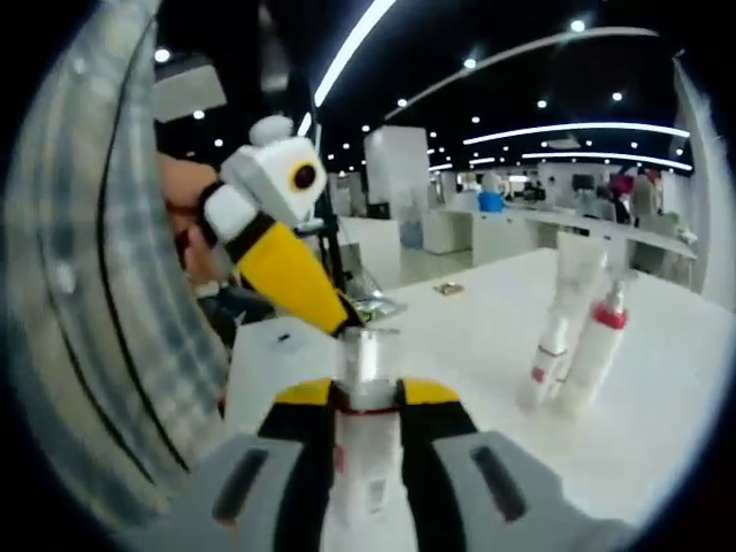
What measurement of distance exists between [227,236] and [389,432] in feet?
0.402

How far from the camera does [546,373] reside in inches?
6.63

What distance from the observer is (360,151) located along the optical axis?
5.017m

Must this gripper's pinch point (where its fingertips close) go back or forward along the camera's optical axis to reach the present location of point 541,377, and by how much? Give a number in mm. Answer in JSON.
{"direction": "forward", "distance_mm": 46}

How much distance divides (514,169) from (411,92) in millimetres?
3343

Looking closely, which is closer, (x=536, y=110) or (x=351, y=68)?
(x=351, y=68)

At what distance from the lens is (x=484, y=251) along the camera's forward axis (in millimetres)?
2688

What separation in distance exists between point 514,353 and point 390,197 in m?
4.346

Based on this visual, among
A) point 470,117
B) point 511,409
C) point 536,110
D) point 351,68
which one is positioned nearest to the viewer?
point 511,409

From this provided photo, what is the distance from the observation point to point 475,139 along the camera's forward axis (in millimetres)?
4629

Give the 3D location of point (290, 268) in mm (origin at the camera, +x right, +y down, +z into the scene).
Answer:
(-30, -2, 90)

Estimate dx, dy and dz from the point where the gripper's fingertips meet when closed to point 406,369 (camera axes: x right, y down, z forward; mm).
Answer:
(41, 75, 175)

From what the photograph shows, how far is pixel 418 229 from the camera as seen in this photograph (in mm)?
4211

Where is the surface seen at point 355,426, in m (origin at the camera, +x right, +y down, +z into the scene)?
(-0.005, 0.070, 0.094)

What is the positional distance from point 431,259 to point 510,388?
3.329 metres

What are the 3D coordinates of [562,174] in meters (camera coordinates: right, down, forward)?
(4.337, -2.190, 3.668)

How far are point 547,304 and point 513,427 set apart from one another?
33.8 centimetres

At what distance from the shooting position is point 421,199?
415.4 centimetres

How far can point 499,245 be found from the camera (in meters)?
2.460

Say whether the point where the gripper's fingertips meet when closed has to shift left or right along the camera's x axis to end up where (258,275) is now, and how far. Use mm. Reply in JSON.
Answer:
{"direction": "left", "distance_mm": 56}

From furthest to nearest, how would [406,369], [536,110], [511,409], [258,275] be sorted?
[536,110]
[406,369]
[511,409]
[258,275]

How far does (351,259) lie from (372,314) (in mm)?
1632

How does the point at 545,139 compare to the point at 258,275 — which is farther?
the point at 545,139

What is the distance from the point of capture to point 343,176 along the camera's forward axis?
17.037 feet

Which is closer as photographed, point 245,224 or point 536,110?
point 245,224

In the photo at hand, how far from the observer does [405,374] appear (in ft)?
0.965

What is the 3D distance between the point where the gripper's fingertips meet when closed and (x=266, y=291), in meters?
0.080
